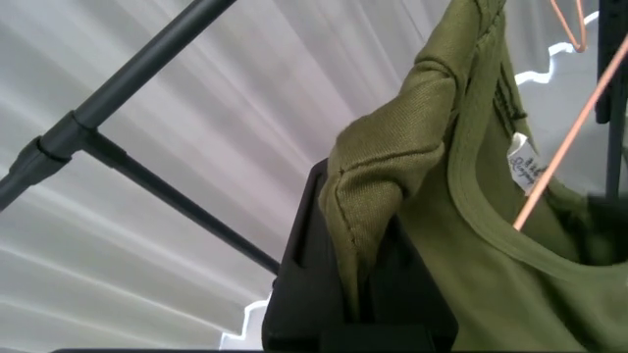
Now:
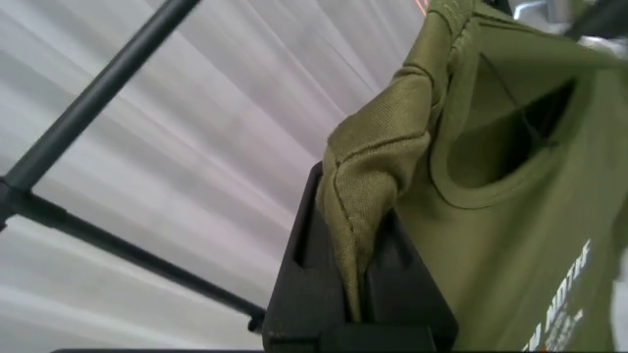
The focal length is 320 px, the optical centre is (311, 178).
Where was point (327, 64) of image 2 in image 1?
[392, 21]
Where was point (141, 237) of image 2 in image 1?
[175, 167]
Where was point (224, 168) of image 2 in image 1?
[264, 113]
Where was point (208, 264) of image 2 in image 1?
[233, 203]
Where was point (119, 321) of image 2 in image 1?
[145, 238]
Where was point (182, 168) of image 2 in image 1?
[223, 106]
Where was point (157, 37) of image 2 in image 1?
out of view
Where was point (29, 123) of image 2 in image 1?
[83, 35]
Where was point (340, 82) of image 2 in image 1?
[401, 44]
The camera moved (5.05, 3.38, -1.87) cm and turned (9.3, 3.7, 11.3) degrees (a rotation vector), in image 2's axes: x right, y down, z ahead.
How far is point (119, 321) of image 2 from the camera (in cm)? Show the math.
Same point in image 1: (145, 238)
Lens distortion: small
Without the rotation = (145, 238) rotated by (-9.3, -3.7, -11.3) degrees = (130, 334)
Disparity in y = 334 - 321 = 13 px
Pixels from centre = 334 - 178 = 156 px
Depth = (focal length * move down - pixels from centre * move ahead) / disparity = (320 * 3.38 - 156 * (-1.87)) / 13 = (1081.6 - (-291.72)) / 13 = 1373.32 / 13 = 105.6 cm
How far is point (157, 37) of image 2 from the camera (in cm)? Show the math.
Same point in image 1: out of view, so can't triangulate
Depth by eye ≈ 37.8 cm
